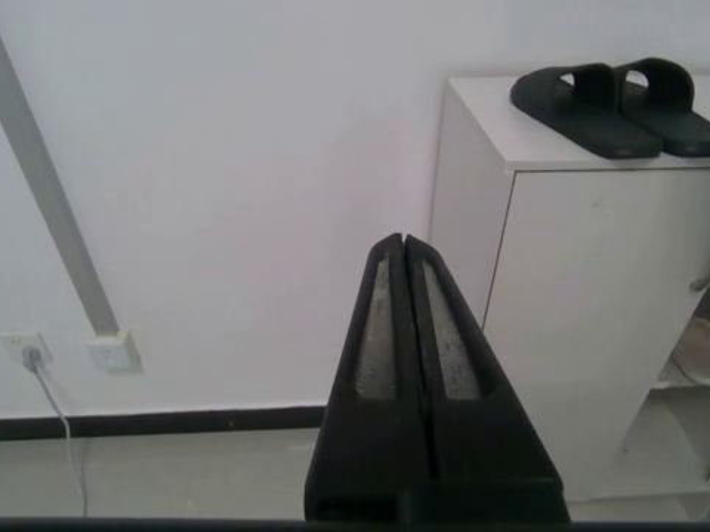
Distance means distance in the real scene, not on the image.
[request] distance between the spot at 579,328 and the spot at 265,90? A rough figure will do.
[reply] Approx. 526 millimeters.
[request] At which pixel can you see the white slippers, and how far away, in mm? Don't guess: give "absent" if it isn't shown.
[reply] absent
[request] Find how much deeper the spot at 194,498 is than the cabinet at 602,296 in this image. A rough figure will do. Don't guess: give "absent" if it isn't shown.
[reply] Approx. 415 millimeters.
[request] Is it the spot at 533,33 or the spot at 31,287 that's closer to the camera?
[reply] The spot at 533,33.
